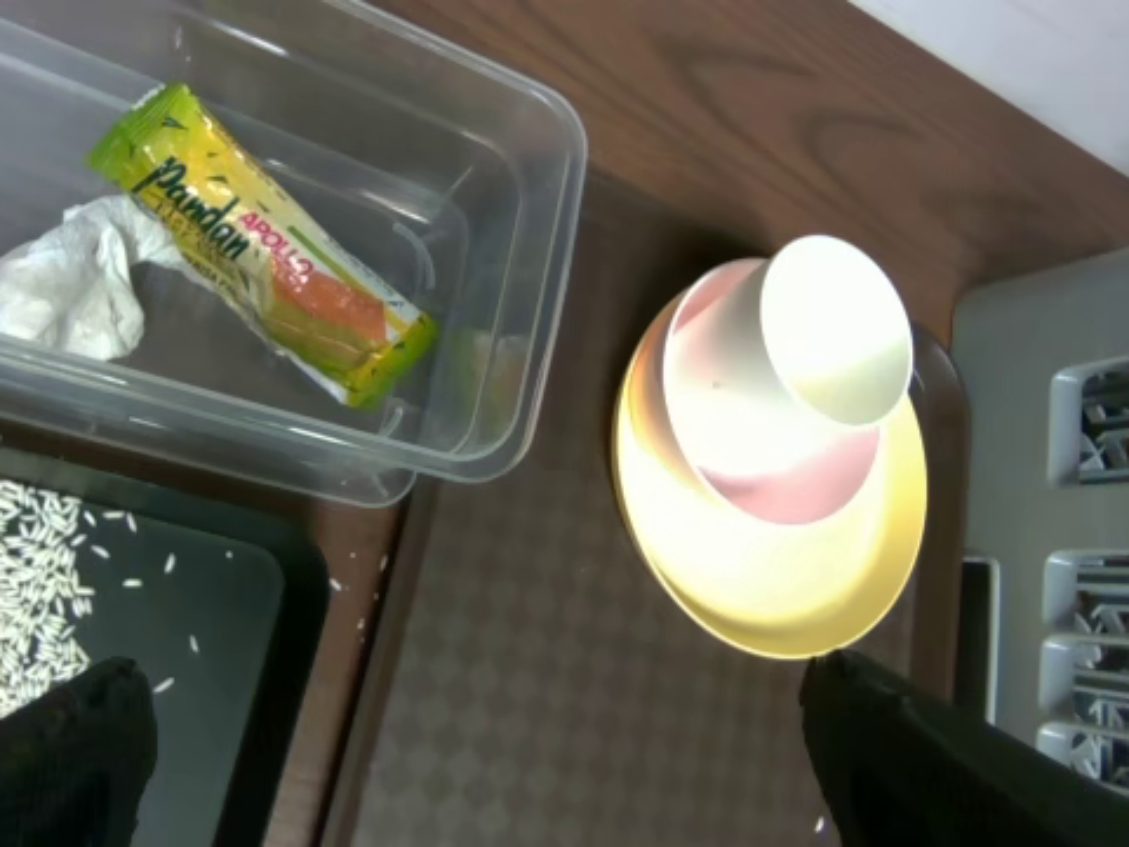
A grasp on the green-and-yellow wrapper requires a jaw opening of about 44 mm.
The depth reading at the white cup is 295 mm.
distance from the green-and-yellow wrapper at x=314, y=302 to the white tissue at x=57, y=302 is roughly 89 mm
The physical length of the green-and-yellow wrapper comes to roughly 132 mm.
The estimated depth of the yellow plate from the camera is 374 mm.
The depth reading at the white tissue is 247 mm.
